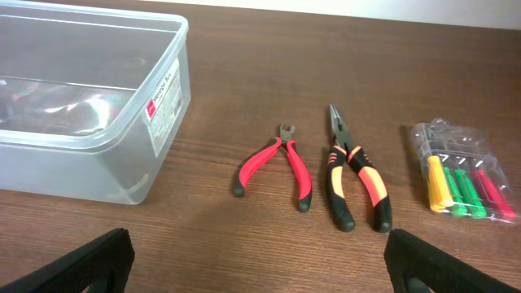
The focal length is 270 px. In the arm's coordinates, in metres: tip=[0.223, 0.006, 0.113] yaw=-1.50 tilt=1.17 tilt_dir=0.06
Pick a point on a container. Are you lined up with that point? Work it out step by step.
Container: pixel (470, 192)
Going straight down, the gripper lands: below the image
Gap right in the image ≈ 0.203 m
Gap up in the image ≈ 0.098 m
Image right, in the arm's axes = (cos(yaw), sin(yaw)) = (cos(-1.50), sin(-1.50)) = (0.071, -0.997)
Image up, in the arm's axes = (-sin(yaw), cos(yaw)) = (0.997, 0.071)
Move = gap right × image right + gap up × image up = 0.203 × (0.071, -0.997) + 0.098 × (0.997, 0.071) = (0.112, -0.195) m
Goal = tip + move = (0.223, 0.006) + (0.112, -0.195) = (0.335, -0.189) m
Distance to move = √(0.112² + (-0.195)²) = 0.225 m
Lined up (within 0.02 m)? 0.225 ≥ 0.02, so no
